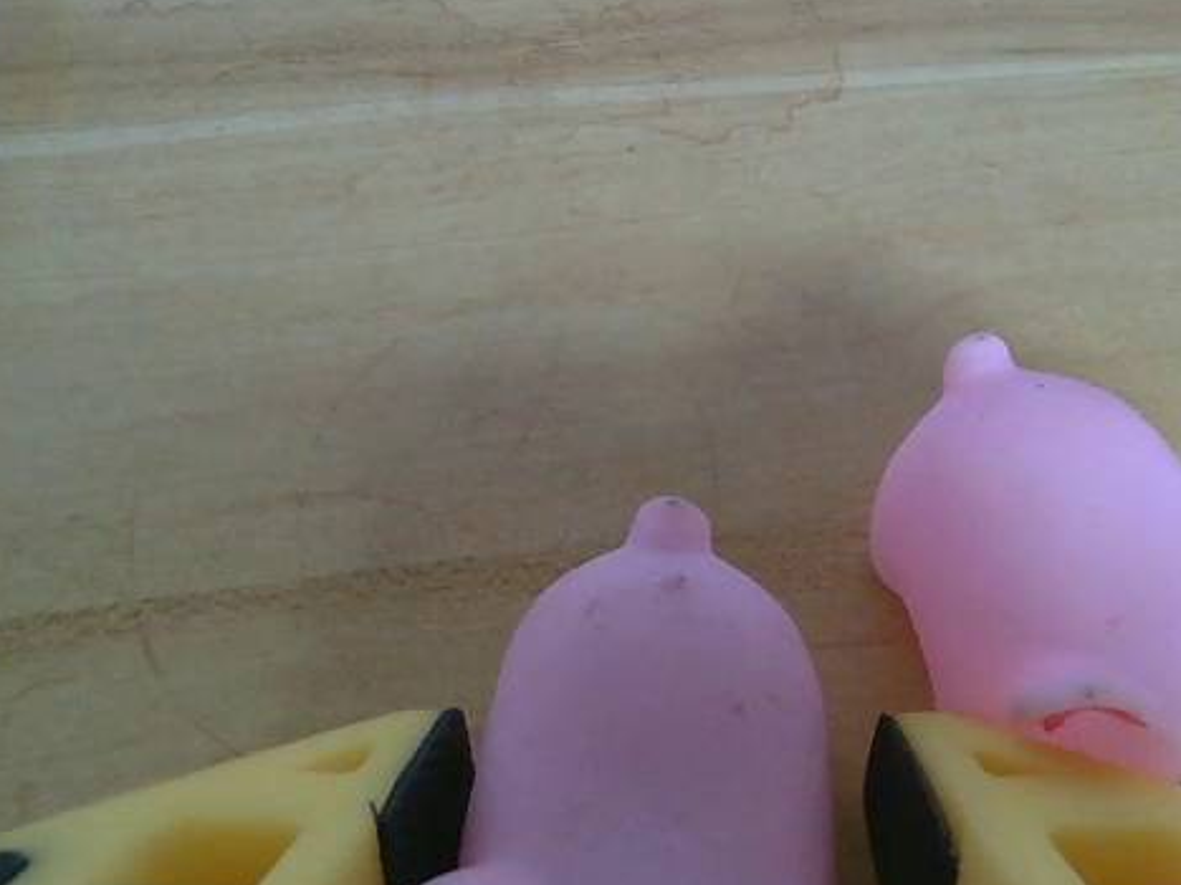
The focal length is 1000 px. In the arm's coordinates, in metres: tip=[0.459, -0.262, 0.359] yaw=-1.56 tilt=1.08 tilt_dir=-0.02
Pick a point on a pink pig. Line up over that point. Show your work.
Pink pig: at (656, 767)
Where the gripper would land: (671, 696)
Offset right in the picture ≈ -0.002 m
Offset up in the picture ≈ -0.010 m
Picture right, in the arm's axes = (cos(yaw), sin(yaw)) = (cos(-1.56), sin(-1.56)) = (0.011, -1.000)
Picture up, in the arm's axes = (-sin(yaw), cos(yaw)) = (1.000, 0.011)
Move = offset right · picture right + offset up · picture up = -0.002 · (0.011, -1.000) + (-0.010) · (1.000, 0.011) = (-0.010, 0.002) m
New position = tip + move = (0.459, -0.262) + (-0.010, 0.002) = (0.449, -0.260) m
Length of the move = √((-0.010)² + 0.002²) = 0.010 m
Already lined up (within 0.02 m)? 0.010 < 0.02, so yes
